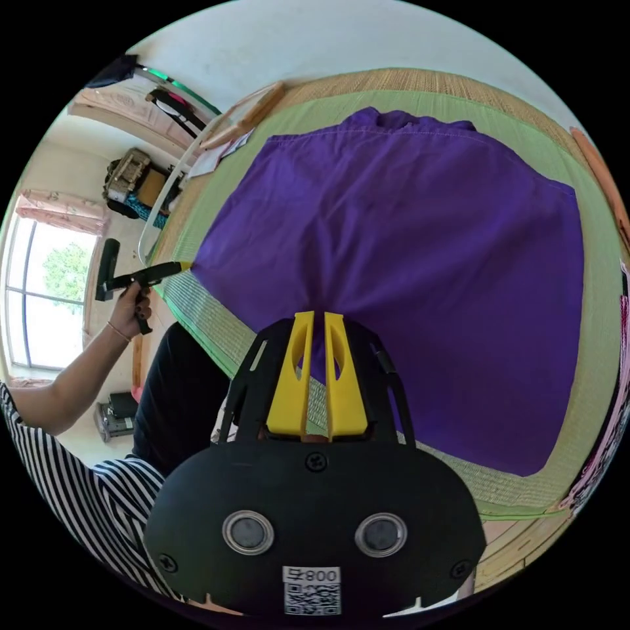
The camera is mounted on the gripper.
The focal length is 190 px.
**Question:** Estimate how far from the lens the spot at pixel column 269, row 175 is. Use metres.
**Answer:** Its depth is about 0.339m.

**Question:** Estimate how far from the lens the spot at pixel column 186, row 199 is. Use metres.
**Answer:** Its depth is about 0.639m.

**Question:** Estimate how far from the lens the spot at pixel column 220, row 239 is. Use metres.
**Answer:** Its depth is about 0.362m.

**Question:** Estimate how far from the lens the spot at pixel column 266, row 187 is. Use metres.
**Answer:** Its depth is about 0.334m.

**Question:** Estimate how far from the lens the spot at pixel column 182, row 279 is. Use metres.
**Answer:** Its depth is about 0.463m.

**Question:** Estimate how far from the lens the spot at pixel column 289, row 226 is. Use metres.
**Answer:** Its depth is about 0.279m.

